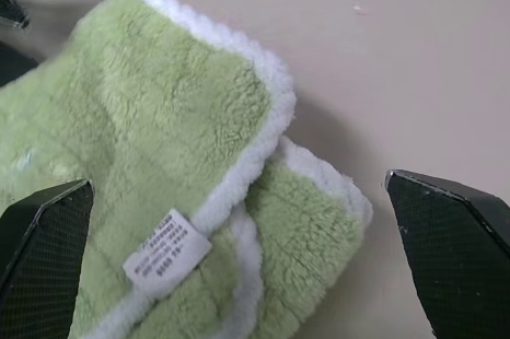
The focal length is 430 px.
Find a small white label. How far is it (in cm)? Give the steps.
Location: (169, 249)
Edges: (138, 289), (193, 227)
Size in the image = √((193 - 138)² + (289 - 227)²) = 83 px
Actual size ≈ 2.7 cm
Depth = focal length × actual size / size in the image = 430 × 2.7 / 83 = 14.0 cm
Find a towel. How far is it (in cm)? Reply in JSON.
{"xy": [151, 154], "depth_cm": 16.7}
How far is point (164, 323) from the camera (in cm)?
13.4
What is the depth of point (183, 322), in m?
0.133
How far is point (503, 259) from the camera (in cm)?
6.4
